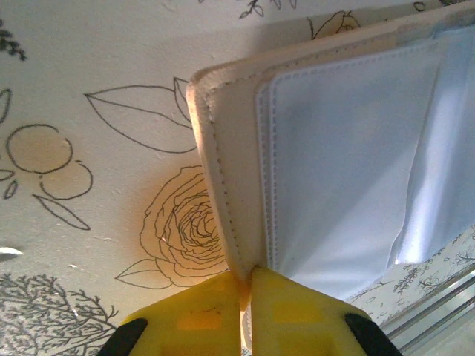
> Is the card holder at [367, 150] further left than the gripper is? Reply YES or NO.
NO
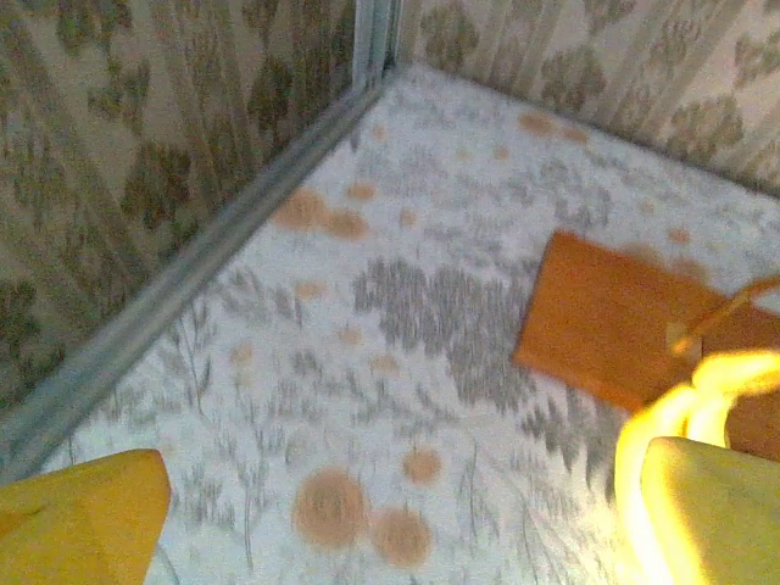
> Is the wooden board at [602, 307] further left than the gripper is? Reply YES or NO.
NO
